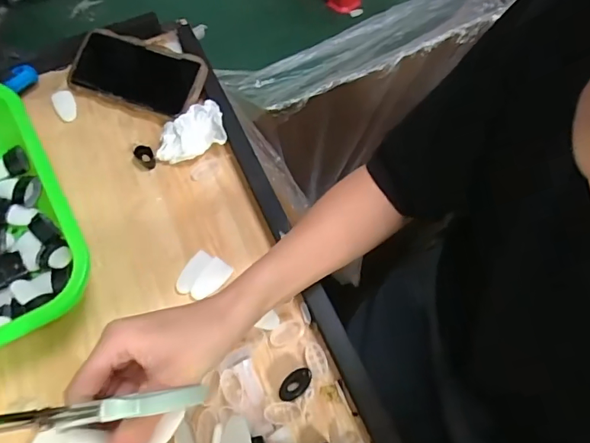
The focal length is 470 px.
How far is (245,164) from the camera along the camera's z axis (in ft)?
1.658

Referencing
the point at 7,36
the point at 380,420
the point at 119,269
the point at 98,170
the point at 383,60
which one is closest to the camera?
the point at 380,420

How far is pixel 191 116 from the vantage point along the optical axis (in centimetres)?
52.4

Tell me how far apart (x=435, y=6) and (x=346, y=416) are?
2.186 ft

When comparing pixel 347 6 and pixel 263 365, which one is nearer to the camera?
pixel 263 365

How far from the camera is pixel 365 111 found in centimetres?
75.7

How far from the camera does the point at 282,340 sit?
0.433 m

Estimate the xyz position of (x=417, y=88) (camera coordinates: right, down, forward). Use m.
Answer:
(0.200, -0.218, 0.771)

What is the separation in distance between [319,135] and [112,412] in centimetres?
57.8

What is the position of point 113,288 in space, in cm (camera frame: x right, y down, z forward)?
(-18.2, 6.7, 47.3)

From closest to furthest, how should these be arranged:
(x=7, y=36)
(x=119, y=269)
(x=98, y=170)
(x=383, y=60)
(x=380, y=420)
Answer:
(x=380, y=420) < (x=119, y=269) < (x=98, y=170) < (x=383, y=60) < (x=7, y=36)

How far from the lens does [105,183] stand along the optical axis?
0.539m

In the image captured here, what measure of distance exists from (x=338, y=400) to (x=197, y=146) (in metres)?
0.300

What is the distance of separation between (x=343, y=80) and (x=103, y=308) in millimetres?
449

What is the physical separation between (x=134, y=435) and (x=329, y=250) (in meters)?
0.195

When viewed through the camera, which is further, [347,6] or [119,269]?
[347,6]

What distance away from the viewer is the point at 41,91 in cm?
60.5

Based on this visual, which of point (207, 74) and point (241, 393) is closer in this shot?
point (241, 393)

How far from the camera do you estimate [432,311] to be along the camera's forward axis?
0.493 meters

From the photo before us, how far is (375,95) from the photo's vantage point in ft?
2.418

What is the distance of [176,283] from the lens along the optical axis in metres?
0.456

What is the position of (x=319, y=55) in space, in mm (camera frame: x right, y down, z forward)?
(38, -258, 734)

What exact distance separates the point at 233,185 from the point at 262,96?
0.728 ft
